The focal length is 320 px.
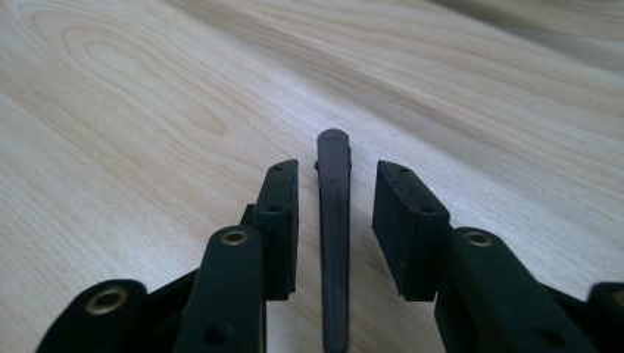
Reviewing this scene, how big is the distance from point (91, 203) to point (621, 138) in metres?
0.21

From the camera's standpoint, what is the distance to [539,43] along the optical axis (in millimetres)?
143

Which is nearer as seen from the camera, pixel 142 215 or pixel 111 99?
pixel 142 215

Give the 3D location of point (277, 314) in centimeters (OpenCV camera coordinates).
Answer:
(-1.2, 4.8, 11.1)

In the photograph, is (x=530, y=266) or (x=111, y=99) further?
(x=111, y=99)

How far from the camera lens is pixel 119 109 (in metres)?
0.15

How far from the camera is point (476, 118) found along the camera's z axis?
5.19 inches

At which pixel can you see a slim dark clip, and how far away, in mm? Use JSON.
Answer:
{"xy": [333, 221], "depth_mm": 117}

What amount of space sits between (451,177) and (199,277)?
0.330ft

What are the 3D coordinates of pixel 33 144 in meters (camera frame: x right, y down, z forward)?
(-0.134, -0.015, 0.152)

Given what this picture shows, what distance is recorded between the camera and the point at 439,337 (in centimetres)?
10.4

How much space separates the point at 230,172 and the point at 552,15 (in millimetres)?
164

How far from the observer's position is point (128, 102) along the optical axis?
15.6cm

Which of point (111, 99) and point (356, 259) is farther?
point (111, 99)

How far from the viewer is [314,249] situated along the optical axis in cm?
11.9

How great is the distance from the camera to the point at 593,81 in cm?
13.2

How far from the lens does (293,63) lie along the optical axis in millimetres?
154

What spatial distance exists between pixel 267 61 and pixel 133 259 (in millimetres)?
106
